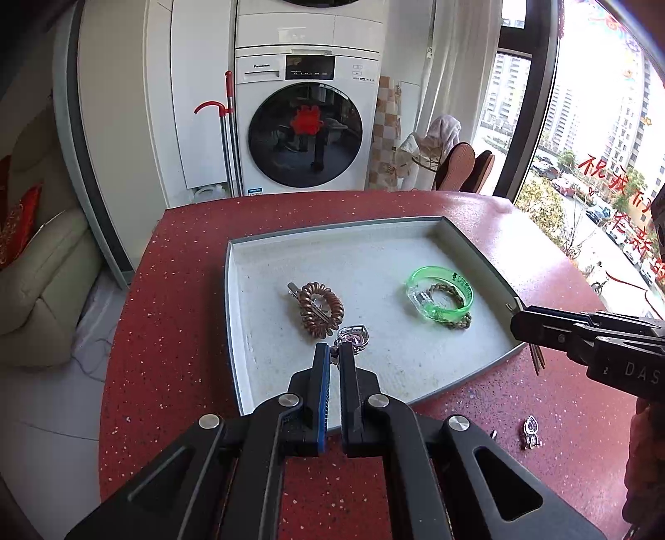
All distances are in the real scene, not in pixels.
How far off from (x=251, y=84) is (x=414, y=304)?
0.995 m

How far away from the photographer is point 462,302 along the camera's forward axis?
0.257 metres

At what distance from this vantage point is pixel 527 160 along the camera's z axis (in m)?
0.751

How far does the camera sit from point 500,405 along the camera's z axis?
0.185 meters

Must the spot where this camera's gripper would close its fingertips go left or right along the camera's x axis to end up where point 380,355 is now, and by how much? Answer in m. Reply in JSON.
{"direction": "right", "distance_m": 0.040}

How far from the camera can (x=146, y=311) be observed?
0.230 meters

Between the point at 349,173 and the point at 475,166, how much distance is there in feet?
1.946

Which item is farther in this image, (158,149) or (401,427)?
(158,149)

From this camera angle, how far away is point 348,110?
35.61 inches

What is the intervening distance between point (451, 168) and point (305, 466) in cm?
91.8

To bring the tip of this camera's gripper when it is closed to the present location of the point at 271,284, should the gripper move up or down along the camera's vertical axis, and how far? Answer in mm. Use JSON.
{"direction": "up", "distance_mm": 34}

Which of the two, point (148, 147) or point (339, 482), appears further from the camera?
point (148, 147)

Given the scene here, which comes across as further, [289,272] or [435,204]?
[435,204]

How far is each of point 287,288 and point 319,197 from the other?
0.215m

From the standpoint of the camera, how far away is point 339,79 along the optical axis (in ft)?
2.603

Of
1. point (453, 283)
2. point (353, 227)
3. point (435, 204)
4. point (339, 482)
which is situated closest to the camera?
point (339, 482)

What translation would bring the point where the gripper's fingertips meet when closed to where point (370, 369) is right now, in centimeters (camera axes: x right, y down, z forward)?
(3.0, 3.7, 7.7)

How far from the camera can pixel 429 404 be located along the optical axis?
19.0cm

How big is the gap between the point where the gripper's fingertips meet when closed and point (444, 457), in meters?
0.083

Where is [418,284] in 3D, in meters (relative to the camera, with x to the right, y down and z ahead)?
(0.093, 0.000, 0.277)

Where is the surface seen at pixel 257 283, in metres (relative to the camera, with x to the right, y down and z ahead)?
(-0.084, -0.001, 0.266)

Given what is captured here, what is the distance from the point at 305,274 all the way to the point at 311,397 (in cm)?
20.8

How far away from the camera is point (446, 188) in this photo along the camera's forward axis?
0.825 metres

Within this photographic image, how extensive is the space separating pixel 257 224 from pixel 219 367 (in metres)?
0.217

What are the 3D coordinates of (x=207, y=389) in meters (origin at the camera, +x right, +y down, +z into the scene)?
(-0.109, 0.089, 0.185)

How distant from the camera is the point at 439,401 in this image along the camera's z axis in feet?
0.628

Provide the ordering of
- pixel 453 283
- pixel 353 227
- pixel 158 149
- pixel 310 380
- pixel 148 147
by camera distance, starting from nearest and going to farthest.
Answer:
pixel 310 380, pixel 453 283, pixel 353 227, pixel 148 147, pixel 158 149
